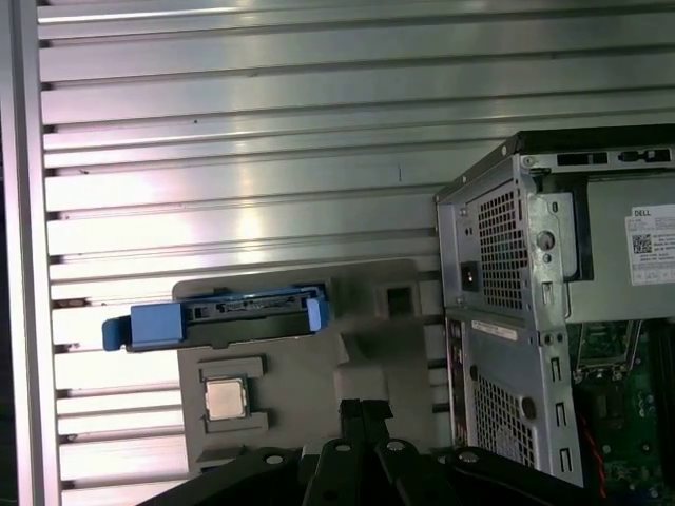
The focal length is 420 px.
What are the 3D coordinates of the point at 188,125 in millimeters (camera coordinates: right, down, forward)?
(-135, -121, 384)

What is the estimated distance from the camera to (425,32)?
392 mm

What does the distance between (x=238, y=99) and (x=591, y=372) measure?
1.300ft

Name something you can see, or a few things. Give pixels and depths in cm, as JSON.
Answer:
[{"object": "disk", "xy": [220, 316], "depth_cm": 22.1}]

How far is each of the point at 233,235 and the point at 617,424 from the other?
0.376m

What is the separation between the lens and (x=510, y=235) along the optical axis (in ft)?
0.855

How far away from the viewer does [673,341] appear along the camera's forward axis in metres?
0.359

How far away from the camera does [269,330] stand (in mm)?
221

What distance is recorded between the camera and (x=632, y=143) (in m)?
0.215

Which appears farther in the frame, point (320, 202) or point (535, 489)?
point (320, 202)

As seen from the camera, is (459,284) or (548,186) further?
(459,284)

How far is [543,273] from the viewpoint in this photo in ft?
0.685

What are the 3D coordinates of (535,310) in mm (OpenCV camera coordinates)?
(100, 26, 208)

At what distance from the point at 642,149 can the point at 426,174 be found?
7.35 inches

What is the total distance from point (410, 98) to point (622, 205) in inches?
8.68

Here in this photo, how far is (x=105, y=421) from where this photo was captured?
0.369 meters

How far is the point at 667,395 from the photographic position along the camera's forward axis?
0.359 m
